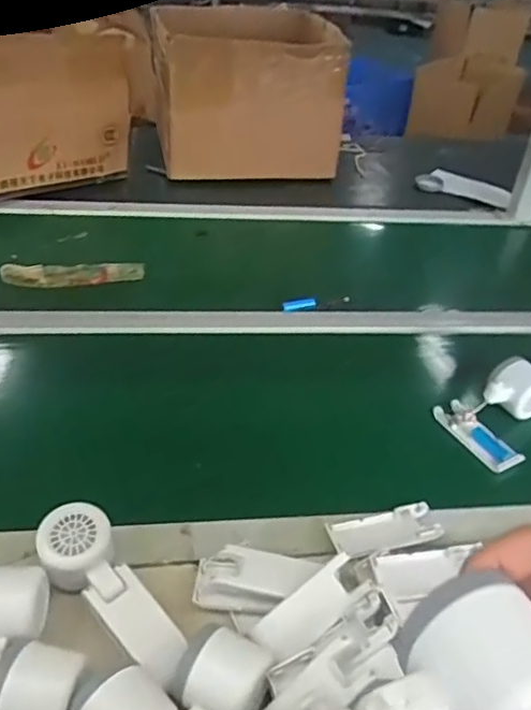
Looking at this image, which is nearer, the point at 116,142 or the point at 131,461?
the point at 131,461

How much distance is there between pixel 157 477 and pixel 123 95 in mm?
729

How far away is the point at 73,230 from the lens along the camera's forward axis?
3.341 ft

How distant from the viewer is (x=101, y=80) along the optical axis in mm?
1080

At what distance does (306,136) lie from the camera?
1.203 m

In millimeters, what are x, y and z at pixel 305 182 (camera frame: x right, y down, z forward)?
(81, -352, 1252)

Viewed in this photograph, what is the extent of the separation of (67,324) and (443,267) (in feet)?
2.930

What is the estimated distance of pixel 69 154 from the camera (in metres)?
1.090

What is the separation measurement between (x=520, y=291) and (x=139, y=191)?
0.830 m

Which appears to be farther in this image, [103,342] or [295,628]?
[103,342]

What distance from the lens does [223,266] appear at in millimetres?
1126

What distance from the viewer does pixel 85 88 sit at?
1.070m

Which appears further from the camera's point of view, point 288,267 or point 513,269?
point 513,269

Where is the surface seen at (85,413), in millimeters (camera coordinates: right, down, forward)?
(-221, 71, 761)

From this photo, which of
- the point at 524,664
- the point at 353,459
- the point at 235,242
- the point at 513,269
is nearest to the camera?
the point at 524,664

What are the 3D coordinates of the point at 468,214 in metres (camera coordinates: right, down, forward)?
(0.394, -0.273, 1.190)

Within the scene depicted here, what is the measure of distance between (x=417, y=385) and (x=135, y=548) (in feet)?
1.223

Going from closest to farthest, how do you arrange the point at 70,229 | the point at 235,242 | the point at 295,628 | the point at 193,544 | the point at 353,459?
the point at 295,628 < the point at 193,544 < the point at 353,459 < the point at 70,229 < the point at 235,242

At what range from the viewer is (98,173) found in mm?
1143

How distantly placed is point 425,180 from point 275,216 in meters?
0.377

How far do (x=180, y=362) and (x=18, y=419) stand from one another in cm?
20.2

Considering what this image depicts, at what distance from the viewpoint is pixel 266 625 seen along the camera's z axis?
479mm

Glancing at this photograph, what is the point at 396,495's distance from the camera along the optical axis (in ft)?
2.255
